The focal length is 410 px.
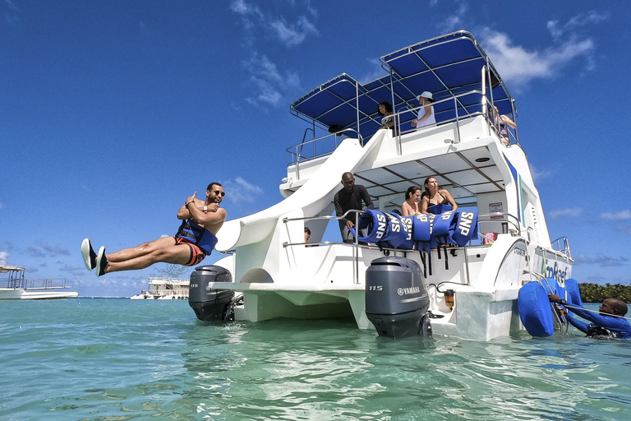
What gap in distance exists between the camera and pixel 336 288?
6348 millimetres

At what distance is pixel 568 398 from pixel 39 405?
151 inches

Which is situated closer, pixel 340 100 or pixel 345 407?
pixel 345 407

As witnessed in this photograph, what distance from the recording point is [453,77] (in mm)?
11141

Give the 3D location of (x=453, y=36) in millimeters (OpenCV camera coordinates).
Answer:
(3085, -3872, 9062)

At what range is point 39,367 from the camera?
404 cm

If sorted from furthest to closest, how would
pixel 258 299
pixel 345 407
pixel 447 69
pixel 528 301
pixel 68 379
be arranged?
pixel 447 69 → pixel 258 299 → pixel 528 301 → pixel 68 379 → pixel 345 407

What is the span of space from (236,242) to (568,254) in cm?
1083

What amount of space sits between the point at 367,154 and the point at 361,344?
5.08 meters

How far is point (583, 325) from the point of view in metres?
6.97

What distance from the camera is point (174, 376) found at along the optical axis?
12.1 ft

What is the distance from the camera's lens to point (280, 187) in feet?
37.1

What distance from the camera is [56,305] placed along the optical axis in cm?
2177

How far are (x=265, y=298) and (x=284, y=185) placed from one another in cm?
378

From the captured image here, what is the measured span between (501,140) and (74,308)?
1771cm

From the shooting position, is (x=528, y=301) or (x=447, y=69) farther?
(x=447, y=69)

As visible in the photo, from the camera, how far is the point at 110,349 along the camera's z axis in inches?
205

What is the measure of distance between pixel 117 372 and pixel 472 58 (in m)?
9.98

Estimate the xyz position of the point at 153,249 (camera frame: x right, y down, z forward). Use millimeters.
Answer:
(-1878, 452, 4707)

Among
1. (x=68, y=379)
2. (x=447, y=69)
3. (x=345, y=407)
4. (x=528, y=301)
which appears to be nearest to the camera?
(x=345, y=407)

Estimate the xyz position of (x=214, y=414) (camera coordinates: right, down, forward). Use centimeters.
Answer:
(-66, 132, 264)

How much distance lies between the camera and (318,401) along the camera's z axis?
2.90m
